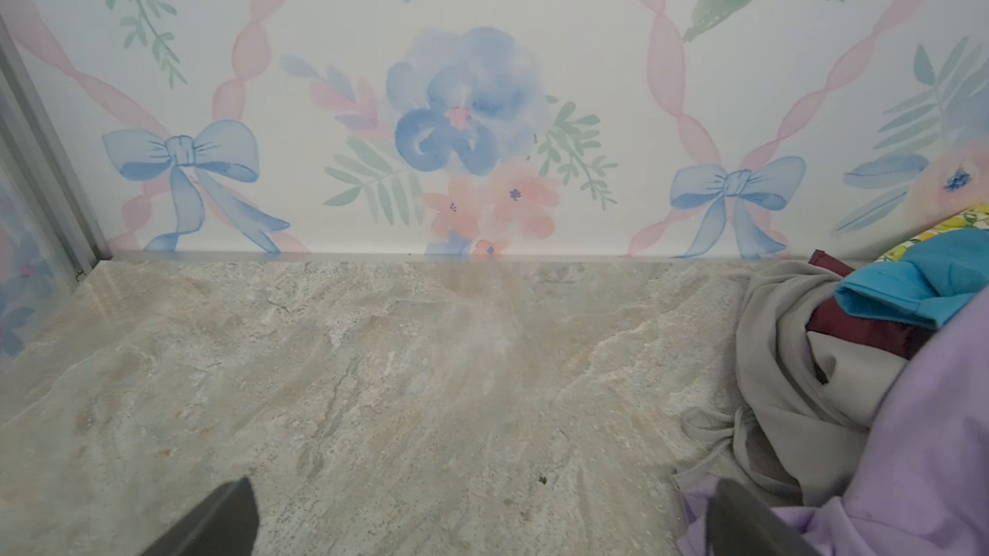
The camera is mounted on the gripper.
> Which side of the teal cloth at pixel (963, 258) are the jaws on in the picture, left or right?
left
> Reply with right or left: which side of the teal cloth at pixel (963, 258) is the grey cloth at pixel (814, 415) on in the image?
left
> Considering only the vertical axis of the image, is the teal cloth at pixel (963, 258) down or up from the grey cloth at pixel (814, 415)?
up
